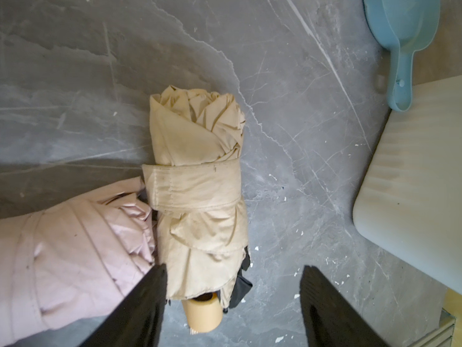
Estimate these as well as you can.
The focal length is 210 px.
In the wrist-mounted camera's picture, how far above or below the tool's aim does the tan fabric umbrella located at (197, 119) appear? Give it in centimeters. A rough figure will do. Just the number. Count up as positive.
5
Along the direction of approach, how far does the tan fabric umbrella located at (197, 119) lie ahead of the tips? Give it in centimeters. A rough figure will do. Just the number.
7
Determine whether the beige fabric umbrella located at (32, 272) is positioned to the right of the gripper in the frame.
no
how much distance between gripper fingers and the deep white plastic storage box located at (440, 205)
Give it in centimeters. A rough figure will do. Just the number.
23
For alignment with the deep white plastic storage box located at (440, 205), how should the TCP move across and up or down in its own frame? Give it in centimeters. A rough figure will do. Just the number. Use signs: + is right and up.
[20, -4]
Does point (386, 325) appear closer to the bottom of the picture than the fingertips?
yes
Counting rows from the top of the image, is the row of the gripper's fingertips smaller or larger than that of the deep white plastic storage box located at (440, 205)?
larger
